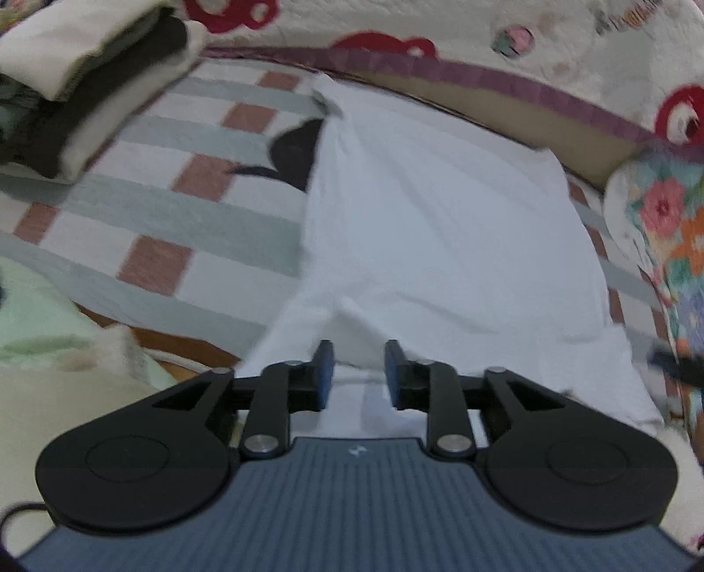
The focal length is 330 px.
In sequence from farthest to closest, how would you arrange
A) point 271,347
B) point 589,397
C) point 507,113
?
point 507,113 → point 589,397 → point 271,347

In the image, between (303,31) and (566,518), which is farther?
(303,31)

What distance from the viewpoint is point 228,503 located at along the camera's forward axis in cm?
4.3

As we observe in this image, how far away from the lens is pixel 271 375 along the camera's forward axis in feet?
0.313

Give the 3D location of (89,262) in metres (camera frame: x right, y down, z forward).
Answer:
(-0.276, -0.012, 0.261)

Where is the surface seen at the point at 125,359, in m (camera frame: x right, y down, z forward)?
(-0.165, 0.061, 0.189)

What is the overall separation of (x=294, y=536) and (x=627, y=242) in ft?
2.544

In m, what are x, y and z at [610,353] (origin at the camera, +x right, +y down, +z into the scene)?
(0.341, 0.107, 0.338)

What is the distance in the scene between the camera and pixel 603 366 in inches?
12.81

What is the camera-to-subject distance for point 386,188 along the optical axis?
1.287 ft

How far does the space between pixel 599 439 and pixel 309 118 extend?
0.495m

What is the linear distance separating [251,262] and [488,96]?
52.4 cm

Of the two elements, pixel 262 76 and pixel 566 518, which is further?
pixel 262 76

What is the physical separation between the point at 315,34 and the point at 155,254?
48.2 centimetres

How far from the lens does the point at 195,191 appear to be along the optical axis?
0.337 meters

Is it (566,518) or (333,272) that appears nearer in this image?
(566,518)

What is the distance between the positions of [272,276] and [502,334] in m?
0.241

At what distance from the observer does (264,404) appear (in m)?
0.078

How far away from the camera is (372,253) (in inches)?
13.30

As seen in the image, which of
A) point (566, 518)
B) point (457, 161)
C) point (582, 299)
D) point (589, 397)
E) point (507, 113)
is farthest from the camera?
point (507, 113)

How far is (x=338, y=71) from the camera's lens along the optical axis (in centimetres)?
54.8

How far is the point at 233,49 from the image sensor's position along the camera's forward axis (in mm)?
516

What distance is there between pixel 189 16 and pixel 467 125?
606mm
